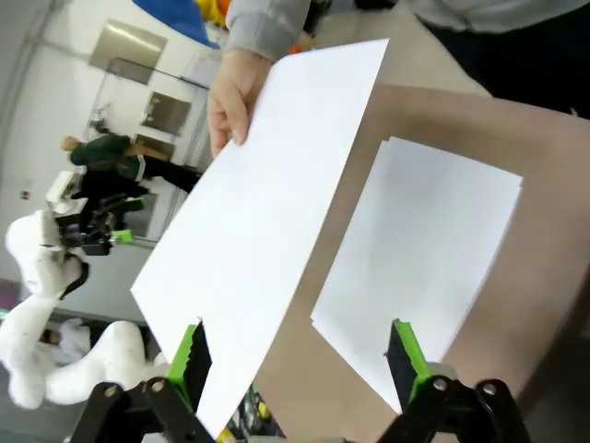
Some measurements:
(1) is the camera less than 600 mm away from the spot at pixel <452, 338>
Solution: yep
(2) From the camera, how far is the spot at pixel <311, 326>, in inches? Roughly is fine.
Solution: 20 in
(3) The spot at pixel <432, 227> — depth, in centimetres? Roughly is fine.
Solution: 37 cm
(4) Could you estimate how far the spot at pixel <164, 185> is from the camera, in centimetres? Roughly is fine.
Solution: 396 cm
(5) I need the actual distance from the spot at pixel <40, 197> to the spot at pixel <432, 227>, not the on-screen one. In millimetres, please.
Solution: 4501 mm
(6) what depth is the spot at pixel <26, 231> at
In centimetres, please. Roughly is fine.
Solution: 50 cm
